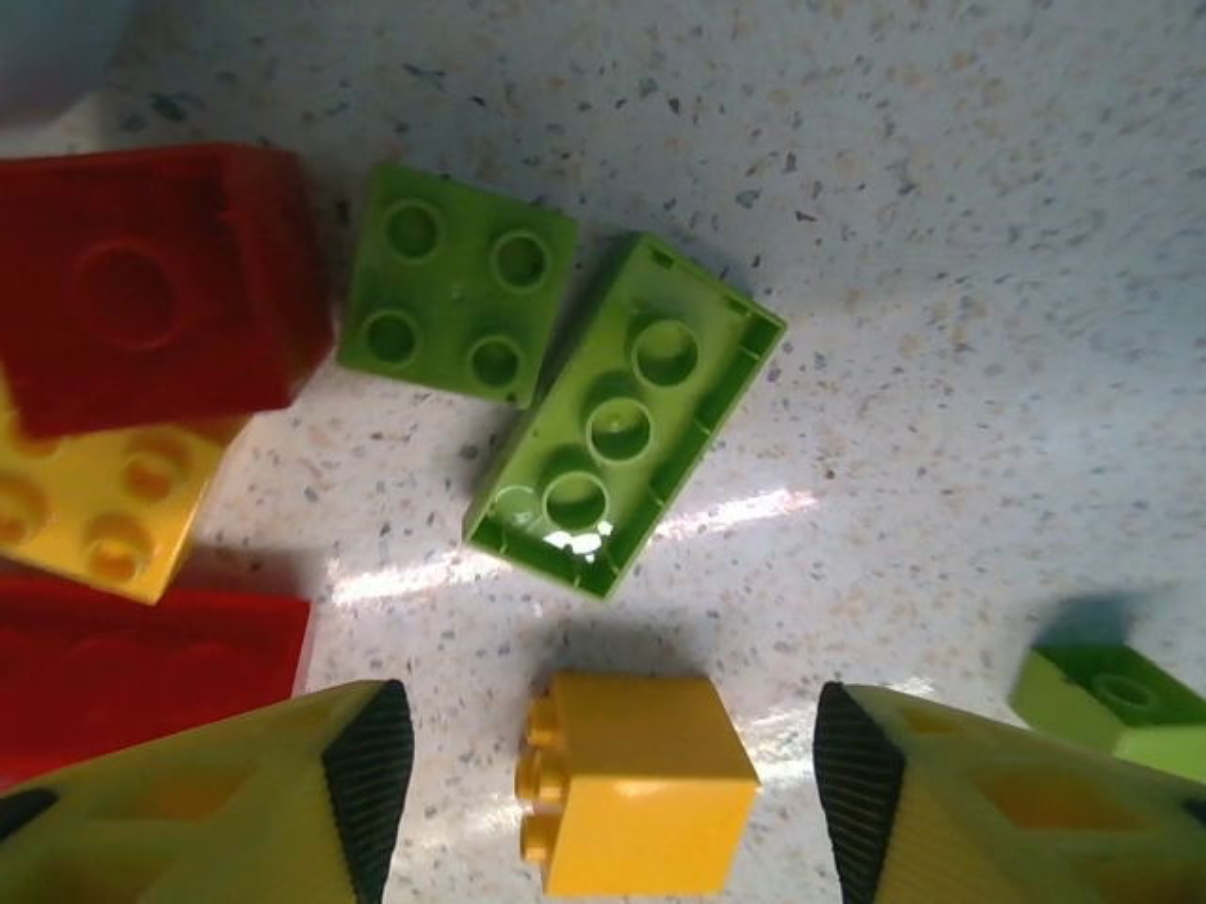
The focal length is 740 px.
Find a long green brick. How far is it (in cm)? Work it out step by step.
Position in the image: (664, 358)
Opposite edges: (527, 568), (709, 277)
Apparent size = √((709 − 527)² + (568 − 277)²) = 343 px
True size ≈ 6.3 cm
Depth = focal length × true size / apparent size = 740 × 6.3 / 343 = 13.6 cm
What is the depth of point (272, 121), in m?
0.12
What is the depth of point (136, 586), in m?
0.12
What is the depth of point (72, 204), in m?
0.08
